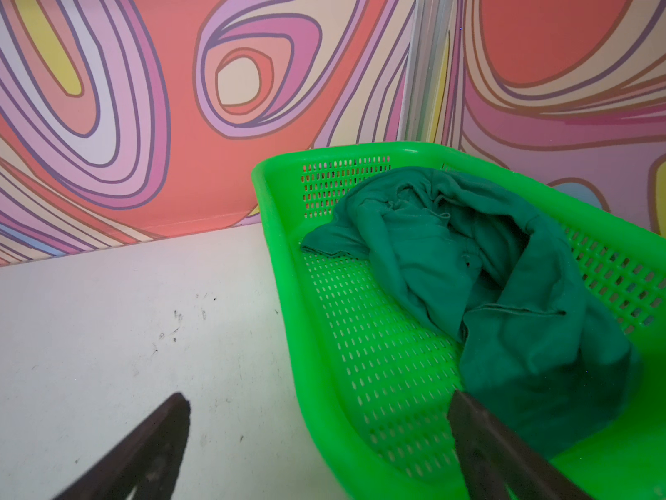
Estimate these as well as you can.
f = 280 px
The crumpled dark green shirt seen at column 472, row 259 lies at roughly 26.0 cm from the camera.
Point column 184, row 192 has a depth from the camera of 40.3 cm.
The range from the camera to point column 585, row 408 is 19.3 cm.
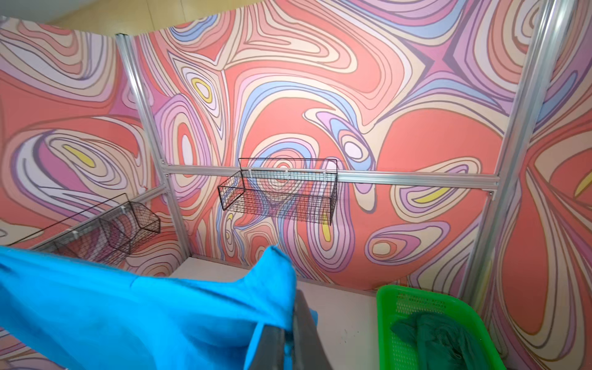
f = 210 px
The dark green t-shirt seen at column 439, row 339 lies at roughly 56.0 cm from the camera.
Point column 305, row 134 has a depth from the camera of 71.1 cm.
The range from the camera to point column 126, row 118 is 82.7 cm.
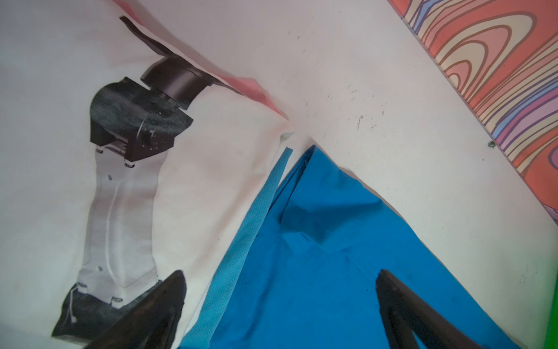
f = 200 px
The lighter blue t-shirt seen at column 256, row 217 lies at roughly 19.0 cm from the camera.
Point column 453, row 187 has a depth from the camera of 35.0 cm.
The range from the camera to point column 378, row 79 is 30.8 cm.
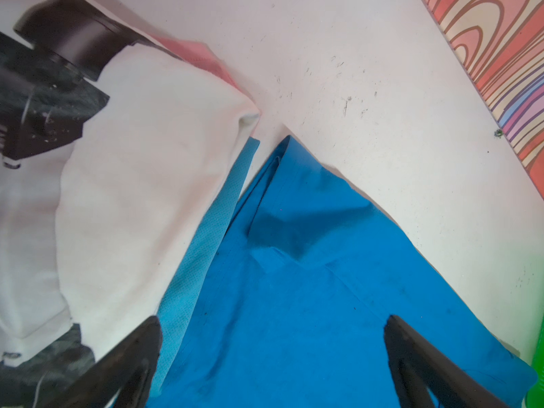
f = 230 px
The lighter blue t-shirt seen at column 198, row 254 lies at roughly 16.6 cm from the camera.
Point column 402, row 184 has a depth from the camera of 30.1 cm.
The range from the camera to point column 429, row 69 is 32.2 cm.
